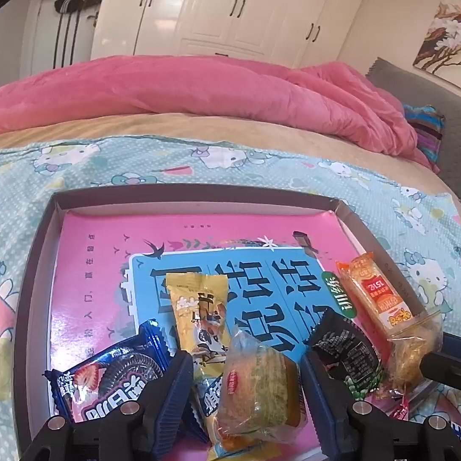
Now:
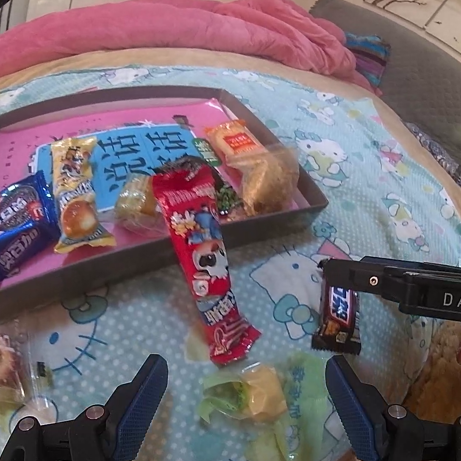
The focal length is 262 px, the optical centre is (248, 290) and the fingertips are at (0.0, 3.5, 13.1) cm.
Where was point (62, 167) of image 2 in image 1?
[198, 334]
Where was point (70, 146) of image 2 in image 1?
[200, 292]
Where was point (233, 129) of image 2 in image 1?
[368, 268]
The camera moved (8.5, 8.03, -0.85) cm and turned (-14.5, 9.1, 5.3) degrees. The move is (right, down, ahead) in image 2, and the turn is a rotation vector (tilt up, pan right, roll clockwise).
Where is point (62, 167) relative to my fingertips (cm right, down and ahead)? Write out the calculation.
In image 1: (198, 334)
Lens distortion: too large to triangulate
Depth by eye ~ 13.5 cm
Right of the camera ~ -13.2 cm
Down from the camera ~ -8.7 cm
From the fingertips = (right, down, depth) - fingertips = (-13.2, -8.7, 13.5) - (0.0, 3.5, 13.1) = (-13.2, -12.2, 0.4) cm
Is that point where the fingertips would close? no
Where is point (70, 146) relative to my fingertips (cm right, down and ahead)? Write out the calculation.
In image 1: (200, 292)
Lens distortion: too large to triangulate
Depth by eye ~ 14.5 cm
Right of the camera ~ -13.8 cm
Down from the camera ~ -11.1 cm
From the fingertips = (right, down, depth) - fingertips = (-13.8, -11.1, 14.5) - (0.0, 3.5, 13.1) = (-13.8, -14.6, 1.4) cm
Is that point where the fingertips would close? no
